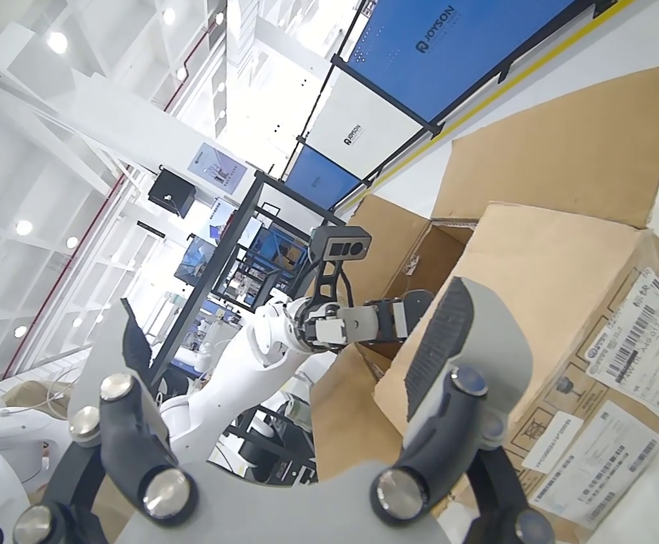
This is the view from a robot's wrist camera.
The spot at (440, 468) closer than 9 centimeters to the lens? Yep
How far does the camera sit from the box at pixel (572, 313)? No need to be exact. Roughly 24 centimeters
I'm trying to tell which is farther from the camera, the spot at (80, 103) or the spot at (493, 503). The spot at (80, 103)
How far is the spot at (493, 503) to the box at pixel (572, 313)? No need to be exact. Roughly 21 centimeters
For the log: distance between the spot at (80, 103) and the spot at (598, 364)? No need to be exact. Roughly 522 centimeters
